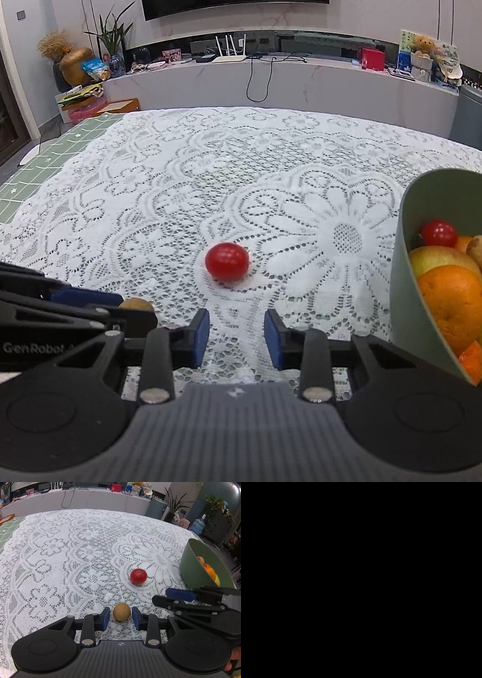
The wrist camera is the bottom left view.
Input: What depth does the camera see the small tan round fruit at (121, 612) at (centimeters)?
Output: Around 15.4 cm.
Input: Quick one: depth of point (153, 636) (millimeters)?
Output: 67 mm or so.
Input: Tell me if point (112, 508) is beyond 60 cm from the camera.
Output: yes
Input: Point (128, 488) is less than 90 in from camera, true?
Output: yes
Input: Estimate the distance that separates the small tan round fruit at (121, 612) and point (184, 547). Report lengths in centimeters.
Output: About 38.6 cm apart.
